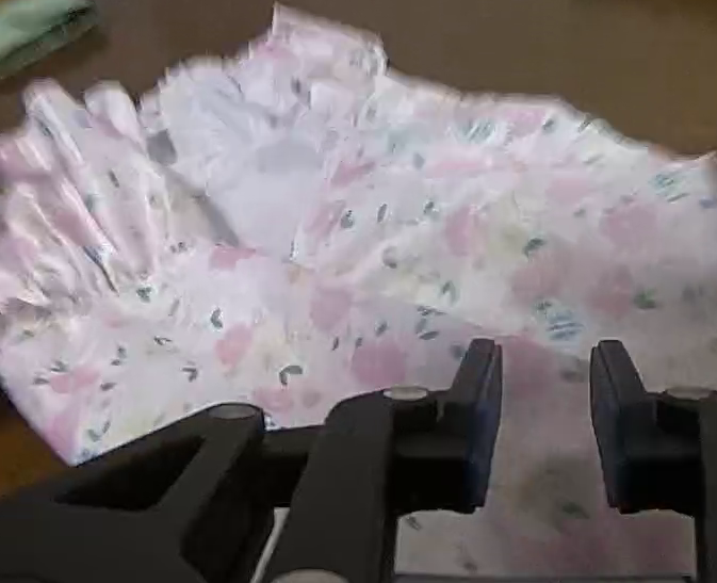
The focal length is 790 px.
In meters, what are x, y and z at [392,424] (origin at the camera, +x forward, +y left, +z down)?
(0.091, -0.004, 0.015)

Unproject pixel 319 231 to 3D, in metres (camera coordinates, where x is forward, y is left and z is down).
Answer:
(0.300, 0.015, -0.022)

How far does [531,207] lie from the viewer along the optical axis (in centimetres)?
25.8

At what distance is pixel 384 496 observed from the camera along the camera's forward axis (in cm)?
7.7

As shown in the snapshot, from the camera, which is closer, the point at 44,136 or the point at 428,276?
the point at 428,276

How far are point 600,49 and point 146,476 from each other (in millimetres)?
373

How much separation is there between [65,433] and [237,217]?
118mm

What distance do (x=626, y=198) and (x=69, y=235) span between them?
223 mm

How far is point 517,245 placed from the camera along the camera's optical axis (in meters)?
0.25

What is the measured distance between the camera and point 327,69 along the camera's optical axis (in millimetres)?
395

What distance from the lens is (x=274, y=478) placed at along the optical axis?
9.2cm

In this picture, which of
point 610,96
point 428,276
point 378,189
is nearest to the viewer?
point 428,276

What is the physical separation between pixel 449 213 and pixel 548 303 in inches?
2.21

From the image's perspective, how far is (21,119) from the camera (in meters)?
0.49

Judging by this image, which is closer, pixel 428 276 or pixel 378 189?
pixel 428 276

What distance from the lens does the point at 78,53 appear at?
1.811ft

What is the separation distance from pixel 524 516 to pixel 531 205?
0.366 ft

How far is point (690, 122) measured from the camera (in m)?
0.33

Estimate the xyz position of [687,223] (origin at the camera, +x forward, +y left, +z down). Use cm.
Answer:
(23.0, -10.2, -2.0)

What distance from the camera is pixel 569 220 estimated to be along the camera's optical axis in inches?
9.73

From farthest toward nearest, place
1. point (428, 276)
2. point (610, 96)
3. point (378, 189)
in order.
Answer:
1. point (610, 96)
2. point (378, 189)
3. point (428, 276)

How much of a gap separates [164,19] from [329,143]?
295 millimetres

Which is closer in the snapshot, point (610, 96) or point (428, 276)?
point (428, 276)
